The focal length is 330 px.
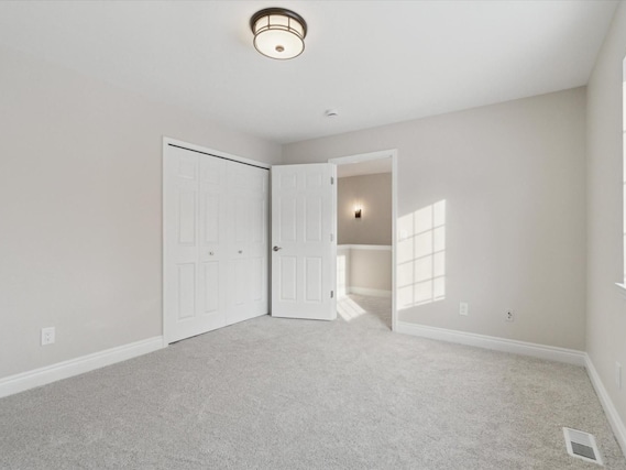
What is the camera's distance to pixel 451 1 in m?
1.79

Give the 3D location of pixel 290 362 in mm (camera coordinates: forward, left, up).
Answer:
(2846, 187, -1113)

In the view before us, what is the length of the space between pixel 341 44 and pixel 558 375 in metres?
2.97

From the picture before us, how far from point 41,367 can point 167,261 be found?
1.24 meters

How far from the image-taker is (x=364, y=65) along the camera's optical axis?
2491mm

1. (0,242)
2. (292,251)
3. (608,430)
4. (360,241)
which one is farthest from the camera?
(360,241)

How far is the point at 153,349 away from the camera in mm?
3189

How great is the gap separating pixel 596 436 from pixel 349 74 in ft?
9.40

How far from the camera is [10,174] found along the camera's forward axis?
236 centimetres

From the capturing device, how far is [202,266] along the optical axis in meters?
3.73

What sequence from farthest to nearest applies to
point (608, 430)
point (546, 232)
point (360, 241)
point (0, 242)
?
point (360, 241), point (546, 232), point (0, 242), point (608, 430)

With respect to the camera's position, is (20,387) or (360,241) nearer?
(20,387)

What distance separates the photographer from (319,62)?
2457mm

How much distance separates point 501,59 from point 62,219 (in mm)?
3555

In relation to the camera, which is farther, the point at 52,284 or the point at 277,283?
the point at 277,283

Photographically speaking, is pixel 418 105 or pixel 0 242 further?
pixel 418 105

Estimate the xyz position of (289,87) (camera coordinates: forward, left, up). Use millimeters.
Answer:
(2895, 200, 1305)

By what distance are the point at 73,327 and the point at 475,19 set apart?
3.61 m

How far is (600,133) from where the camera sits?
7.35 feet

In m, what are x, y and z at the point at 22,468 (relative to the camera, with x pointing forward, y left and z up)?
(1.59, 1.37, -1.10)

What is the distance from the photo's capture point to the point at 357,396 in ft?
7.27

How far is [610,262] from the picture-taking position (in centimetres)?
199

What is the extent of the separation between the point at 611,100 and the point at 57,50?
147 inches
